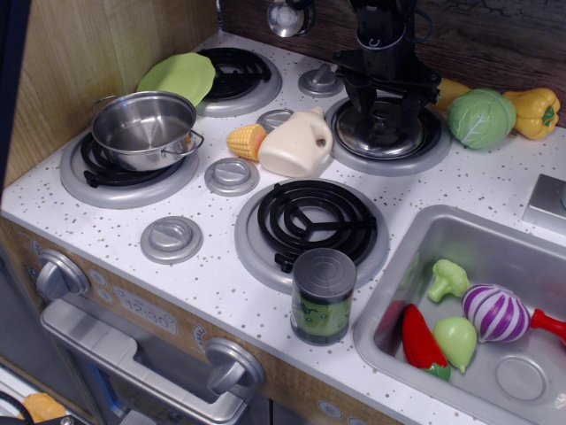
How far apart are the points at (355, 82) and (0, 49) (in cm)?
38.7
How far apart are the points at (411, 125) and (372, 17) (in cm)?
12.8
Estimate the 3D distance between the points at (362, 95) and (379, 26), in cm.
10.2
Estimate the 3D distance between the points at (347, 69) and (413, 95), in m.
0.074
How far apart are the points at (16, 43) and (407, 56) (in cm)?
38.4
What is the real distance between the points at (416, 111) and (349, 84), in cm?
6.9
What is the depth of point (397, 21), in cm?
43.6
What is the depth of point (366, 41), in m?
0.445
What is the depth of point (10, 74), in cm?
16.7
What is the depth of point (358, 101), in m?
0.529
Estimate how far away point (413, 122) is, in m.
0.513
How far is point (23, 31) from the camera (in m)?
0.165
